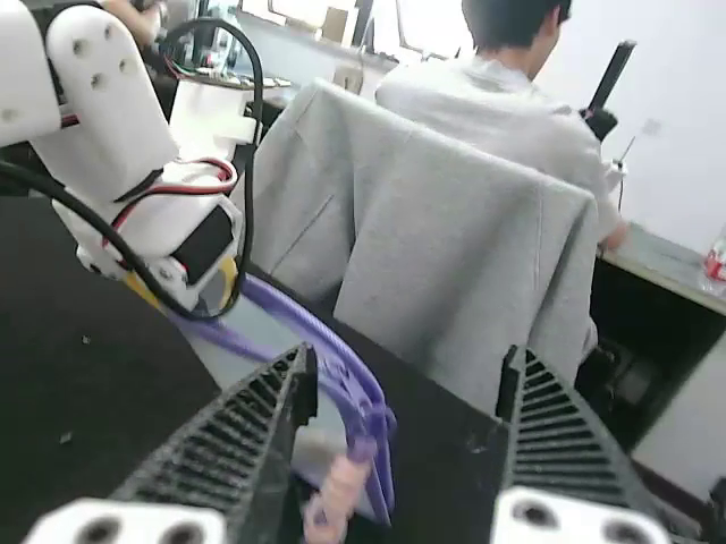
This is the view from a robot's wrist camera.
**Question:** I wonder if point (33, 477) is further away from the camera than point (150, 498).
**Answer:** yep

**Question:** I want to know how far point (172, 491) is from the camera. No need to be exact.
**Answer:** approx. 8 cm

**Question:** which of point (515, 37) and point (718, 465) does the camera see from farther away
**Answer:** point (718, 465)

